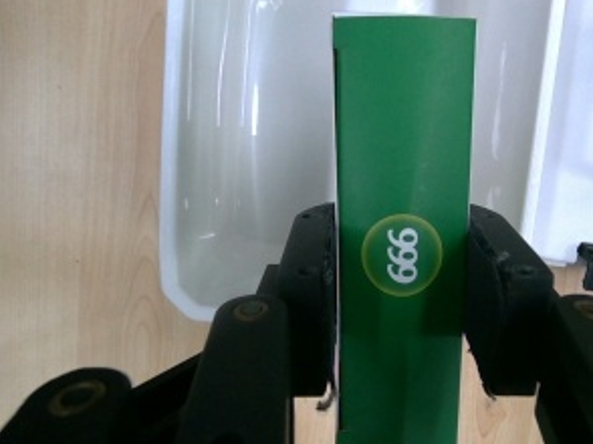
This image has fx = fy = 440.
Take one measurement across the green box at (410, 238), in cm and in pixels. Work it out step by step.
Physical size: about 2.6 cm
Edge pixels: (339, 238), (464, 238)
Apparent size = 464 - 339 = 125 px
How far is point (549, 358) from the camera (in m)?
0.073
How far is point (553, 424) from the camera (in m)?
0.070
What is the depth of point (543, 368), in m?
0.075
